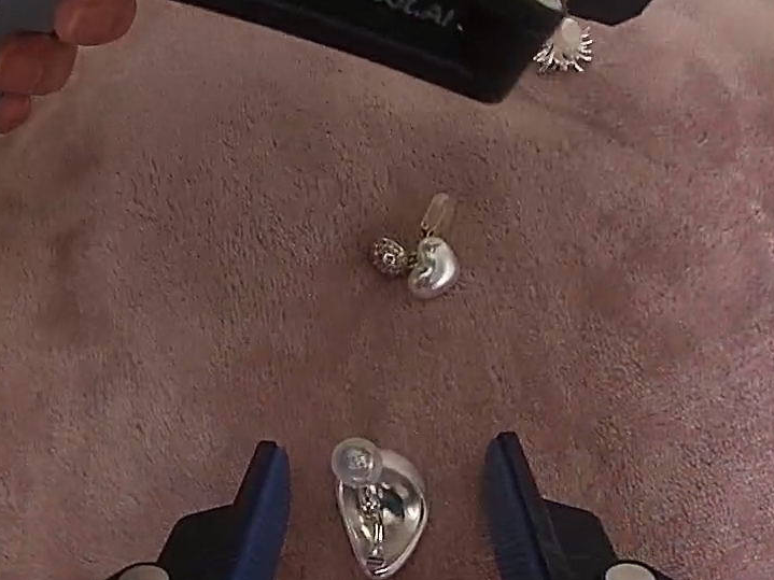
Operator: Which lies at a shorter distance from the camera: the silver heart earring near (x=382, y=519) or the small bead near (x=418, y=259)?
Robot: silver heart earring
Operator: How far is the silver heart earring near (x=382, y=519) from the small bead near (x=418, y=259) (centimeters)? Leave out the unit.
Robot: 5.8
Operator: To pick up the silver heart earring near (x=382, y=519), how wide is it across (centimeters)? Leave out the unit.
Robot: 1.8
